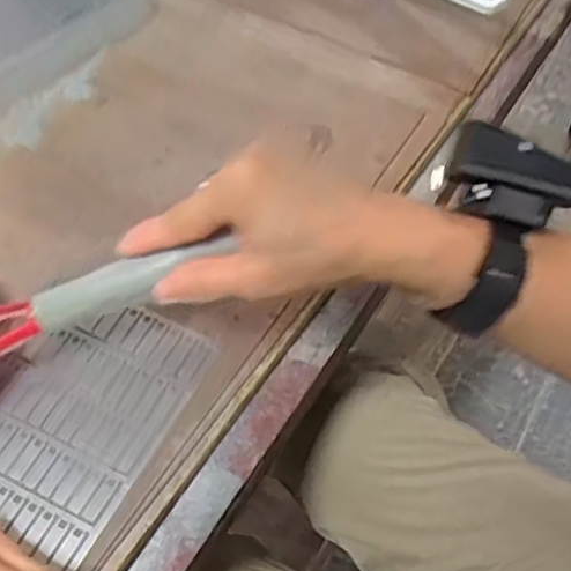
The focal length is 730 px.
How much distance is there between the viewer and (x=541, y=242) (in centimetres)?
37.8

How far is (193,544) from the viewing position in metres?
0.379

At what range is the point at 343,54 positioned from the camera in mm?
585

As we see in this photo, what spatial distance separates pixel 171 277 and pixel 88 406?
97mm

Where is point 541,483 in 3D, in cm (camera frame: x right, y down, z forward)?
(17.8, 13.9, 48.6)

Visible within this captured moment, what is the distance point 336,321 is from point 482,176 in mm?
131

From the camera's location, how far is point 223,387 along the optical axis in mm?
423

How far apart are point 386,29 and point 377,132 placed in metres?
0.103

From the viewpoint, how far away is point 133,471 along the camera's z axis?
1.283ft

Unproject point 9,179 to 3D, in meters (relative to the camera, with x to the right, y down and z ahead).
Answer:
(-0.184, -0.064, 0.516)

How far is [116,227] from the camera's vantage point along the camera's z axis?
1.602ft

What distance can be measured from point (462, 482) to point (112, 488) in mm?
230

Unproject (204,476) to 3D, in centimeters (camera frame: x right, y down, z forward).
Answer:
(-4.7, 11.0, 40.2)

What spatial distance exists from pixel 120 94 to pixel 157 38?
0.188ft

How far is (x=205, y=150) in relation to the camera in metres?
0.514

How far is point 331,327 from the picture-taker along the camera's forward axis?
18.14 inches

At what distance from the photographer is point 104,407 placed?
0.415 m
